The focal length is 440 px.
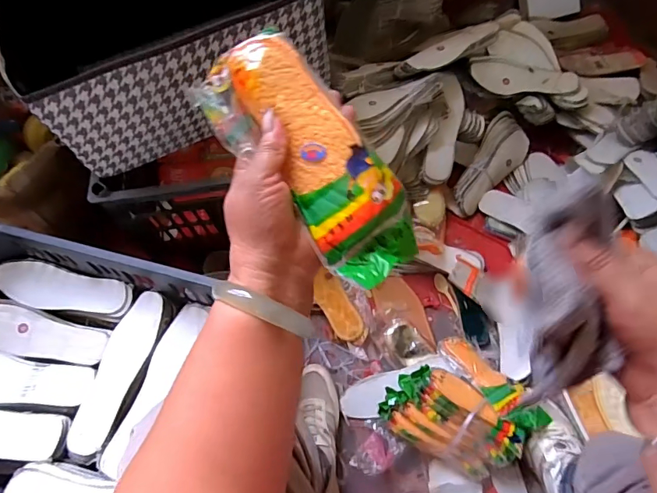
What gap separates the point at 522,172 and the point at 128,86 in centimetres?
78.6

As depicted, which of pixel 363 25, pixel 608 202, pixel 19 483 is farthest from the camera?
pixel 363 25

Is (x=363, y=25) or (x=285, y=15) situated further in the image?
(x=363, y=25)

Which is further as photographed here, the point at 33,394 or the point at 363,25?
the point at 363,25

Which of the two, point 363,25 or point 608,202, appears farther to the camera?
point 363,25

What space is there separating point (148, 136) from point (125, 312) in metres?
0.271

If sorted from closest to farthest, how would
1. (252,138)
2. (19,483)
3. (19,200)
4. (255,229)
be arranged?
1. (255,229)
2. (252,138)
3. (19,483)
4. (19,200)

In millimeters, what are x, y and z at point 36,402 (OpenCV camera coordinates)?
(-412, 219, 634)

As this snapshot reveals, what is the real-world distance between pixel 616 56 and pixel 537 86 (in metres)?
0.291

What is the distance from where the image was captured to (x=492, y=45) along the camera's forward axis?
951mm

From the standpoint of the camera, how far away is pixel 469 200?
0.910m

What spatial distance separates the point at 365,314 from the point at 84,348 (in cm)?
46.0

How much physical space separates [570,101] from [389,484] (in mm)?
825

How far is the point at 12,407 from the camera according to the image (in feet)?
2.084

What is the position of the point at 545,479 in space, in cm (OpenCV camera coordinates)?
(32.2, 34.4, 66.2)

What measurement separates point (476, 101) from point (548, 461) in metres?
0.717

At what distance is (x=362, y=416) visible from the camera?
73.4 cm

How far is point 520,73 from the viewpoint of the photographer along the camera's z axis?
934mm

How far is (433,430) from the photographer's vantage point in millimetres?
685

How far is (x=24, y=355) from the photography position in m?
0.666

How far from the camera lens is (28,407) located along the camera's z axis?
63.4 cm

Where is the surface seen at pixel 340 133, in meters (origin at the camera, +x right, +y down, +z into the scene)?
(0.009, -0.079, 0.305)

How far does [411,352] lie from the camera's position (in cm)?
79.5
